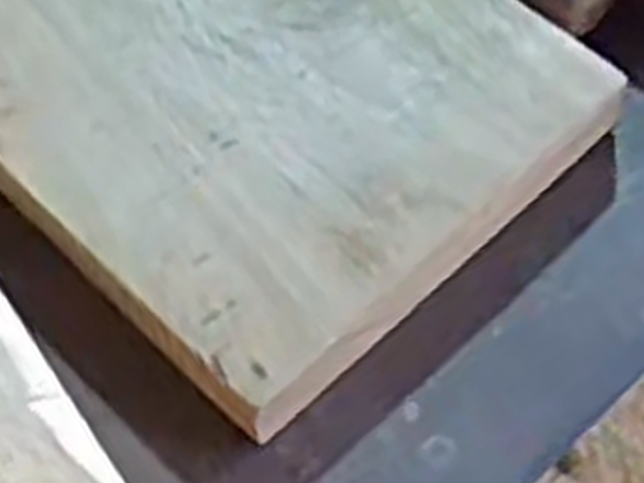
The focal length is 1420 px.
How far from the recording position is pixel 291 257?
37.4 centimetres

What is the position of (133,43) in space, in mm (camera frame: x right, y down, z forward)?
(-55, -57, 410)

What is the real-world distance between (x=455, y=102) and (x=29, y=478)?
155mm

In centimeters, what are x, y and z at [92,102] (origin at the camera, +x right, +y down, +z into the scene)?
(-6.5, -3.9, 40.0)

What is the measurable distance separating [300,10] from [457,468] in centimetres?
13.9

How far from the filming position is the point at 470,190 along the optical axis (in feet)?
1.251

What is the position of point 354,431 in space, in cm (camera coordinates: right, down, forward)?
(0.8, 5.0, 37.6)

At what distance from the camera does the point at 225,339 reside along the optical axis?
14.25 inches

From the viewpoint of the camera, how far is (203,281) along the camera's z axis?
1.214 ft

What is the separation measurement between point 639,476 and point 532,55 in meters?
0.806

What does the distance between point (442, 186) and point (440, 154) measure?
0.010 metres

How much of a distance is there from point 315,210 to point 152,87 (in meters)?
0.062

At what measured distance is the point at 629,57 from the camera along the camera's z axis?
422mm

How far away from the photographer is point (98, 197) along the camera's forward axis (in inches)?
15.03

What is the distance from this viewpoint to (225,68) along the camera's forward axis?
40.5 centimetres

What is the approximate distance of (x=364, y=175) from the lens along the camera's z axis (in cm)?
38.5

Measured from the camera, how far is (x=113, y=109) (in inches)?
15.68

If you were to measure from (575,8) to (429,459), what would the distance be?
0.138m
